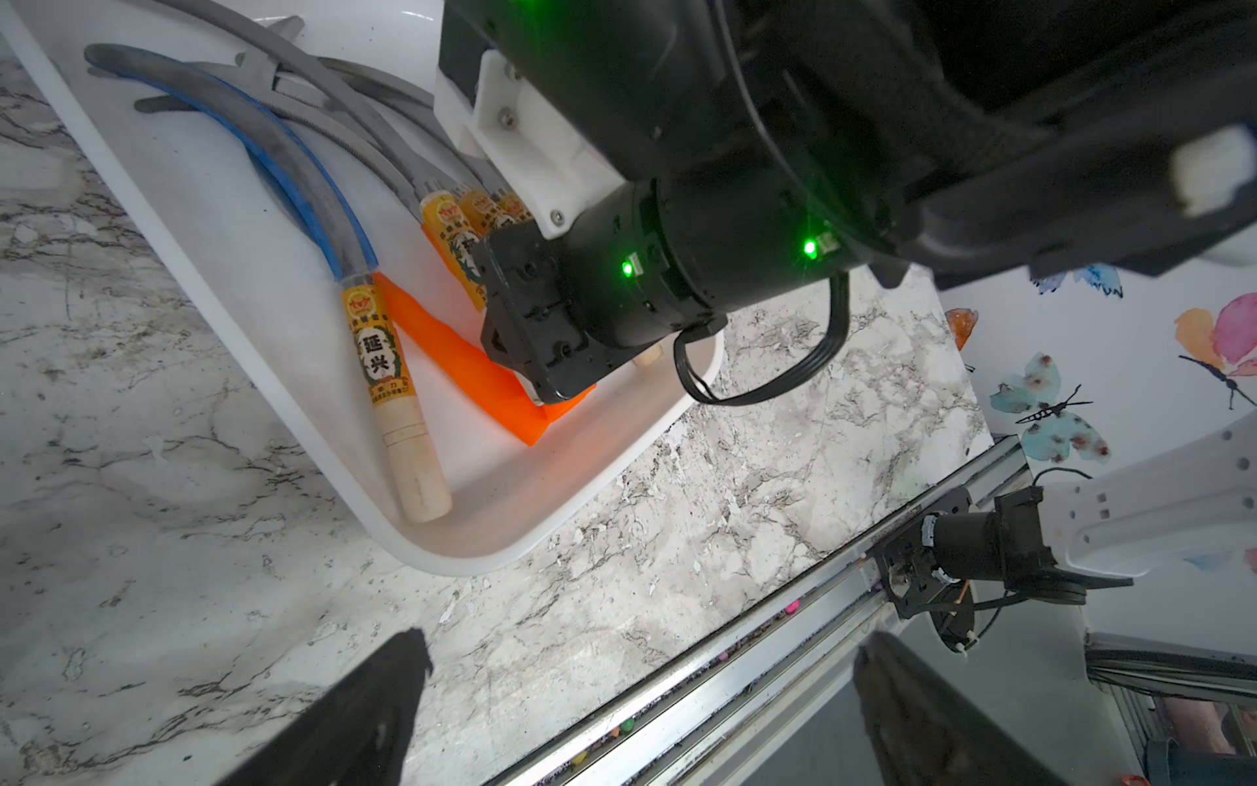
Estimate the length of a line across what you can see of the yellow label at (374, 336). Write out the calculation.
Real size ~ 6.4 cm
Opposite edges: (359, 285), (393, 397)
Apparent size = sqrt((393 - 359)**2 + (397 - 285)**2) = 117 px
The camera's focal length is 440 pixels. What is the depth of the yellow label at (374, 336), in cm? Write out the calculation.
Distance = focal length * real size / apparent size = 440 * 6.4 / 117 = 24.1 cm
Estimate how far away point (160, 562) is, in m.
0.204
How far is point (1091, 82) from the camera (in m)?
0.061
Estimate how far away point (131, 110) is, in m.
0.237
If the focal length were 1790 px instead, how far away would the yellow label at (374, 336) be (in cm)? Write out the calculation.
Distance = focal length * real size / apparent size = 1790 * 6.4 / 117 = 97.9 cm
